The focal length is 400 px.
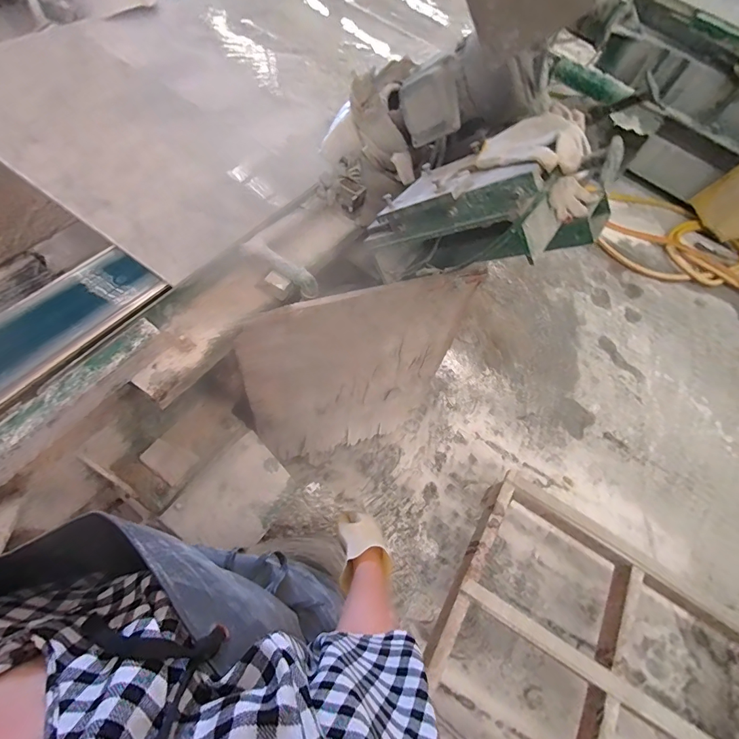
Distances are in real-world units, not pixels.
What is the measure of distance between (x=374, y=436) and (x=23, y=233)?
1172mm

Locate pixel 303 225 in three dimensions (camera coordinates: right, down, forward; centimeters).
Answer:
(-14.2, -30.8, 85.0)

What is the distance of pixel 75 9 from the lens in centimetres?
104.6

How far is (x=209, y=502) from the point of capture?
0.893 meters

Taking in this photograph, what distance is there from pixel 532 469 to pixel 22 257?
5.766 feet

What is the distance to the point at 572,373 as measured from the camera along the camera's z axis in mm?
1708

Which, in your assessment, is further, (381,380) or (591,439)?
(591,439)

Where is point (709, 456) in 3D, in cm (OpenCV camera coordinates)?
(140.9, 36.3, 165.2)

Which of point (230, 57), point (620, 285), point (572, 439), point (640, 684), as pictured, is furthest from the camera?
point (620, 285)

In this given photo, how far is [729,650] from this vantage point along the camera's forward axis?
1.250 m

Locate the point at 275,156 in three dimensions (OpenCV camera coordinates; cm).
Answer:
(-21.6, -48.8, 91.4)

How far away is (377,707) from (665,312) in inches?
91.85

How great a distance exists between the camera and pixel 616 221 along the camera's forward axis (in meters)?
2.321

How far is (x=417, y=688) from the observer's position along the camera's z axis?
281 millimetres

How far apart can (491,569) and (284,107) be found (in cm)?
149.1

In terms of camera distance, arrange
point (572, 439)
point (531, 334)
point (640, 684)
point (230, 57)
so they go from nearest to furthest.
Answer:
point (230, 57) < point (640, 684) < point (572, 439) < point (531, 334)

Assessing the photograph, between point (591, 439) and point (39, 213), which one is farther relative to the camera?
point (591, 439)

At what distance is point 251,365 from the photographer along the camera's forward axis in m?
0.822

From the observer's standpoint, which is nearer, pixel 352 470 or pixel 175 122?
pixel 175 122

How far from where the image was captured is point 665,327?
195.1 cm

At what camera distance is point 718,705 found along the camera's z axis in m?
1.197

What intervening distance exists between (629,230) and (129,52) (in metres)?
2.485

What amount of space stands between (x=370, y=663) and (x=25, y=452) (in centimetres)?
55.8
